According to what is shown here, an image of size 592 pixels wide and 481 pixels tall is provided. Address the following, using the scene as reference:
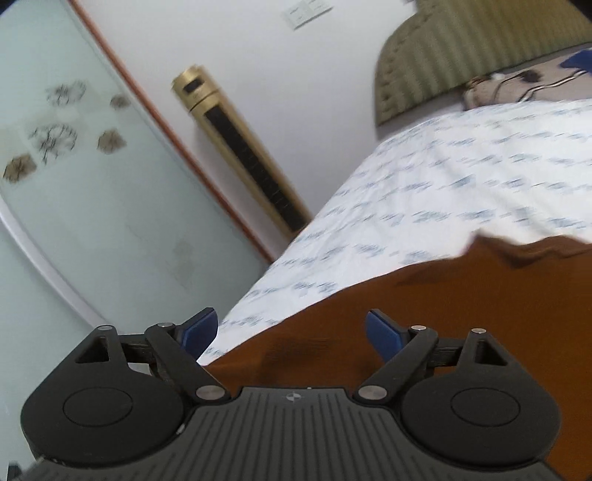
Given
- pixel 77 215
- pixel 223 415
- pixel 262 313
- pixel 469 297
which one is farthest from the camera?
pixel 77 215

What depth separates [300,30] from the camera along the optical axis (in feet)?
2.535

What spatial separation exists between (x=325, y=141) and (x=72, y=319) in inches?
40.54

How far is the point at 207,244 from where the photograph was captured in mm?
915

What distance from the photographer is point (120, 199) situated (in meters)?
0.666

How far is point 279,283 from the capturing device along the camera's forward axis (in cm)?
40.6

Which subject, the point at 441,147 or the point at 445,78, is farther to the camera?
the point at 445,78

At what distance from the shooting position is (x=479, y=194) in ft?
0.905

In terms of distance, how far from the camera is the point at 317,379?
22.2 cm

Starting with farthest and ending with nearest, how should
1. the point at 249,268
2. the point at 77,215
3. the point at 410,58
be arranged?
the point at 249,268, the point at 410,58, the point at 77,215

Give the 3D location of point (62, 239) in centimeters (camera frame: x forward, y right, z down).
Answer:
(47.3, -54.2, -2.0)

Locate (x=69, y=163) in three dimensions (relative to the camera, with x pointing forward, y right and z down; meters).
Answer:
(0.535, -0.612, -0.230)

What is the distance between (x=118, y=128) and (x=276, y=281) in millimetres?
778

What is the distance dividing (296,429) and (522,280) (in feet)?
0.765

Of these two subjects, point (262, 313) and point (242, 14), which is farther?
point (242, 14)

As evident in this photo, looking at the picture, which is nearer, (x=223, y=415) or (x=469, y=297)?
(x=223, y=415)

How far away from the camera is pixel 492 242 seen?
0.729 feet

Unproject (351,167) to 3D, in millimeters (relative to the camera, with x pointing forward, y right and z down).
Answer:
(1085, 225, -332)

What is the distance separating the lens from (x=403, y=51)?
732 mm

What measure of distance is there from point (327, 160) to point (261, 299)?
0.828 meters

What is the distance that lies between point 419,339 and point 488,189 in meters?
0.286

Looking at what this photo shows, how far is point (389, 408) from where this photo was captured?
55 millimetres

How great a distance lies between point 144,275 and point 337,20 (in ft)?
3.422
